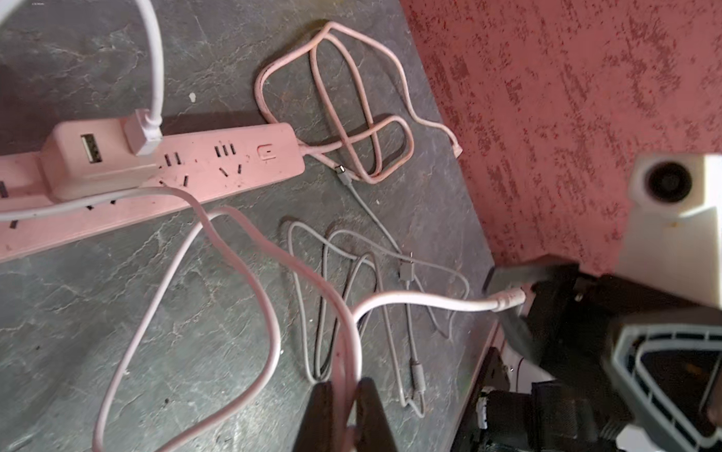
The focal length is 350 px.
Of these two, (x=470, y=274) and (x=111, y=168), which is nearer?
(x=111, y=168)

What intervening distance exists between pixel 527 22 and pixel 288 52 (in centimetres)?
43.8

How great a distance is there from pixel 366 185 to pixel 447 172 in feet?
0.748

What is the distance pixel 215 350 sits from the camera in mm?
244

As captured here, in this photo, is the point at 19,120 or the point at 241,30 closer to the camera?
the point at 19,120

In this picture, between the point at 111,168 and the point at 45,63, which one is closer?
the point at 111,168

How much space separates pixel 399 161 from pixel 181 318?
0.311 metres

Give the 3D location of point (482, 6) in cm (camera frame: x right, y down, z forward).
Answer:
(20.9, -35.6, 59.3)

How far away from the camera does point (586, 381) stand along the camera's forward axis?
21.0 centimetres

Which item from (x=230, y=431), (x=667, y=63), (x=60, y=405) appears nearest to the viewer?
(x=60, y=405)

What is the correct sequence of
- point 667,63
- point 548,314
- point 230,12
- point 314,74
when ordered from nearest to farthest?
1. point 548,314
2. point 230,12
3. point 314,74
4. point 667,63

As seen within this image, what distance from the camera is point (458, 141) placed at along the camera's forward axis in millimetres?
705

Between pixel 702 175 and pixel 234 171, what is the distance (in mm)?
272

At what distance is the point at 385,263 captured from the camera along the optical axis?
417mm

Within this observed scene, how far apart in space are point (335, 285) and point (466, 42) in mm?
511

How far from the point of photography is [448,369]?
479mm

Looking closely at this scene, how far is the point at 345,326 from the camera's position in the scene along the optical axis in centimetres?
10.3

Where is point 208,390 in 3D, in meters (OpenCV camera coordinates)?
(-0.103, 0.103, 0.237)

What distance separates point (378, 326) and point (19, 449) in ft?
0.935

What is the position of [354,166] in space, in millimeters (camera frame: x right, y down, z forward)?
(-9, -65, 402)

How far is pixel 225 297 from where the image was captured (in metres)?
0.256

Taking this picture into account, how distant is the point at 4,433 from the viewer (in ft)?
0.529

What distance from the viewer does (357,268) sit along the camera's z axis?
36.5 centimetres
